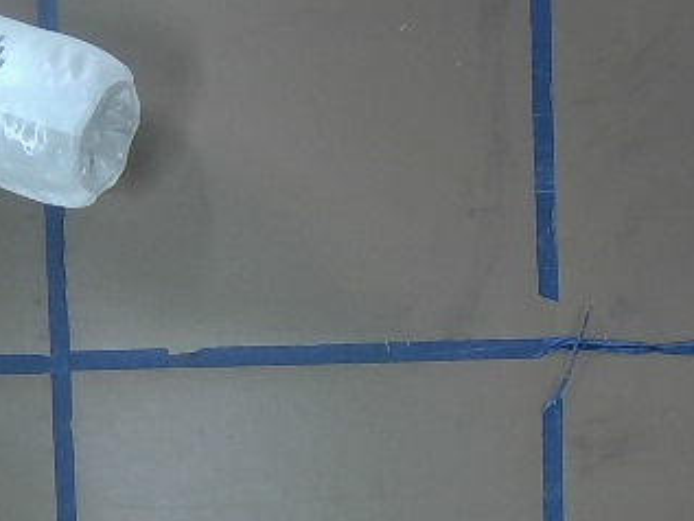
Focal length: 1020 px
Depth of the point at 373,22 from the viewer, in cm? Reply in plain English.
The z-distance from the camera to the point at 373,22 is 50.6 centimetres.
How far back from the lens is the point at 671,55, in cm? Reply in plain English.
The point at 671,55 appears at a camera distance of 48.3 centimetres.
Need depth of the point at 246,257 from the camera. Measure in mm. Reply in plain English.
Seen from the camera, the point at 246,257 lies at a depth of 515 millimetres.
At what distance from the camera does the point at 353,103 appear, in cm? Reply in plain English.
The distance from the camera to the point at 353,103 is 50.7 centimetres.
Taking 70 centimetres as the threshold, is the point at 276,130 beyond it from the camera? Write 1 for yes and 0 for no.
0
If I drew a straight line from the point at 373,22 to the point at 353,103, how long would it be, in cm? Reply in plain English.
The estimated distance from the point at 353,103 to the point at 373,22 is 4.0 centimetres.
